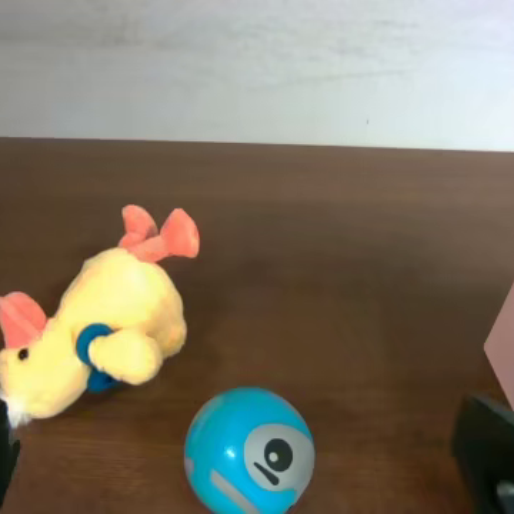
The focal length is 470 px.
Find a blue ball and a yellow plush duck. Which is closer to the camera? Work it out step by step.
Blue ball: pixel (247, 461), depth ≈ 18.6 cm
Yellow plush duck: pixel (114, 330), depth ≈ 25.9 cm
Compare the depths: 18.6 < 25.9
Closer to the camera: blue ball
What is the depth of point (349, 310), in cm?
34.1
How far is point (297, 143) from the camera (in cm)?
59.9
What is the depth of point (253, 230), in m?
0.43
